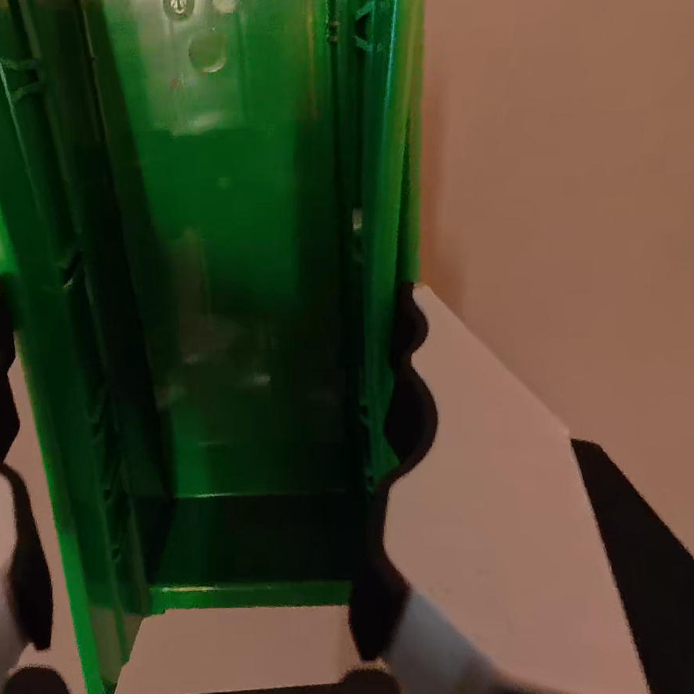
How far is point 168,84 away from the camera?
0.17 meters

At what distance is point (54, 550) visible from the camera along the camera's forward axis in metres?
0.34

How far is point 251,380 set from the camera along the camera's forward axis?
216 mm

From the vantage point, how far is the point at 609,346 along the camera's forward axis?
330 millimetres

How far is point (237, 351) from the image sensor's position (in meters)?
0.21

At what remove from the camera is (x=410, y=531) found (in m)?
0.08

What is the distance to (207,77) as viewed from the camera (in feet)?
0.58

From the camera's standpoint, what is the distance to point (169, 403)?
0.22 meters

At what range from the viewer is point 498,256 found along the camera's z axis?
0.30 m
